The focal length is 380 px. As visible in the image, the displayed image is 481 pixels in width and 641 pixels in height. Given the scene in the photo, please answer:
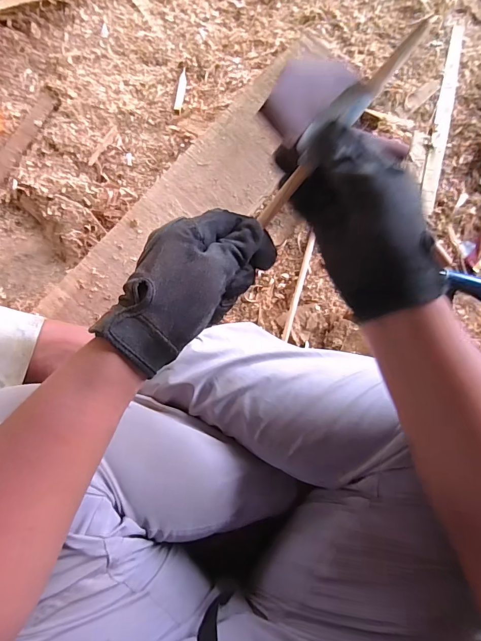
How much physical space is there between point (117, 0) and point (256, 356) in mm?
633

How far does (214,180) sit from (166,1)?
1.179 ft

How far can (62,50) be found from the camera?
0.60 m

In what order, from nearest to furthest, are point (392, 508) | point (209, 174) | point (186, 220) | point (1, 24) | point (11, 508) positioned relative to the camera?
point (11, 508) → point (186, 220) → point (392, 508) → point (209, 174) → point (1, 24)

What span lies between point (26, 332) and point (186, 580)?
1.054 ft

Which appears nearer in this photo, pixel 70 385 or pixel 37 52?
pixel 70 385

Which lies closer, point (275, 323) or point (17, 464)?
point (17, 464)

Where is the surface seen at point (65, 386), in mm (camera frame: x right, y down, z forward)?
(-116, 44, 249)

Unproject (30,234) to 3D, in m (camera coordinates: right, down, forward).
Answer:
(-0.321, -0.132, 0.574)

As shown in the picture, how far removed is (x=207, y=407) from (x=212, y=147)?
35.8cm

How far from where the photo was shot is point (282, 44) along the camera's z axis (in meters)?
0.60

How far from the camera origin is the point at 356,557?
0.37 m

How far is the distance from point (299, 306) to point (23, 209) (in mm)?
446

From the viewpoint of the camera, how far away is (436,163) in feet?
1.95

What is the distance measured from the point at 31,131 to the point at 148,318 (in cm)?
50.3

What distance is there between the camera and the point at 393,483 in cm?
35.6

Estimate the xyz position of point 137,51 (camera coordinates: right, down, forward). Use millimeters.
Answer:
(-169, -441, 616)

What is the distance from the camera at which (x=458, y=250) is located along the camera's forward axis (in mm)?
581

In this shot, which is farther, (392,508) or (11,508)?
(392,508)

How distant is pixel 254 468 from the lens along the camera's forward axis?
418 millimetres

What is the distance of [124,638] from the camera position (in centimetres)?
33.1

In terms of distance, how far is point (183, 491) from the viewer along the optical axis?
1.232 feet

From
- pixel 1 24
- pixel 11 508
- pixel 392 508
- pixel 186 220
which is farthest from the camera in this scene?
pixel 1 24
